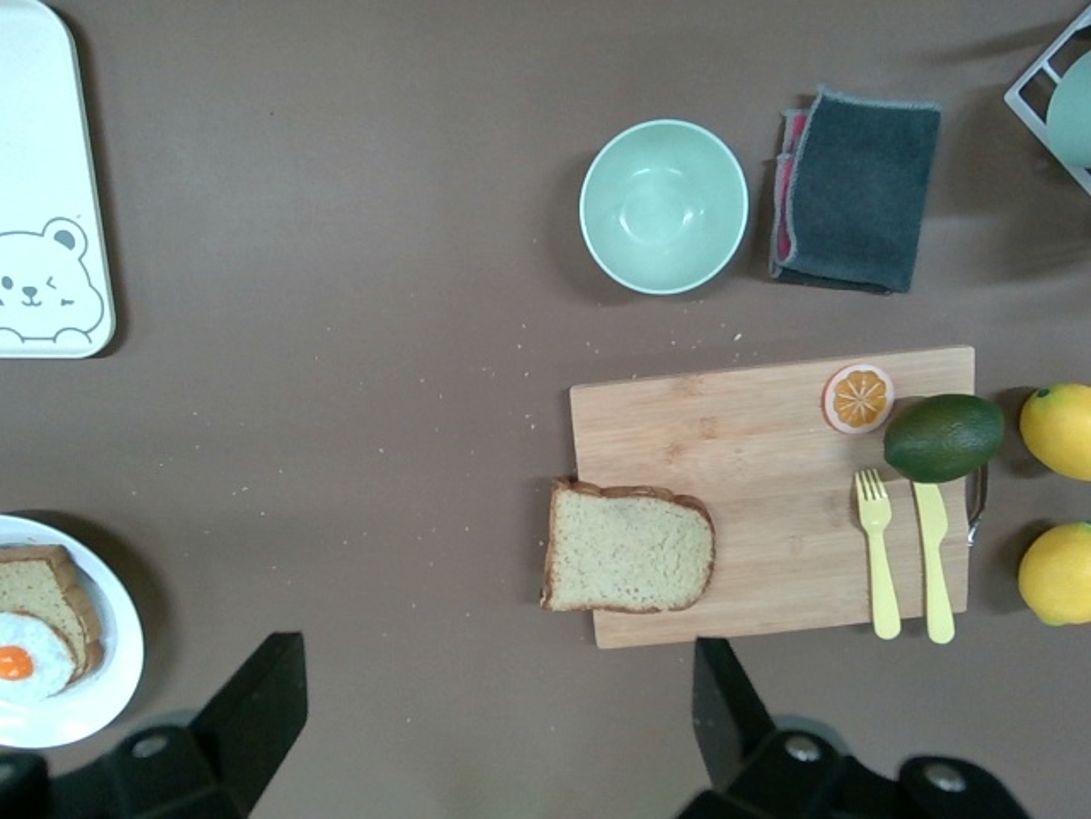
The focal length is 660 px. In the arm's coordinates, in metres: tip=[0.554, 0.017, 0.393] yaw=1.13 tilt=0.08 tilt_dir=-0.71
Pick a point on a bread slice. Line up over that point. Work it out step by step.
Bread slice: pixel (631, 546)
Spot straight below the gripper: (540, 393)
Gap right in the picture ≈ 0.074 m
Gap up in the picture ≈ -0.127 m
Picture right, in the arm's axes = (cos(yaw), sin(yaw)) = (cos(1.13), sin(1.13)) = (0.427, 0.904)
Picture up, in the arm's axes = (-sin(yaw), cos(yaw)) = (-0.904, 0.427)
Move = gap right * picture right + gap up * picture up = 0.074 * (0.427, 0.904) + (-0.127) * (-0.904, 0.427) = (0.146, 0.013) m
New position = tip + move = (0.554, 0.017) + (0.146, 0.013) = (0.700, 0.030) m
Length of the move = sqrt(0.146^2 + 0.013^2) = 0.147 m
Lined up to begin with (within 0.02 m)? 0.147 >= 0.02, so no
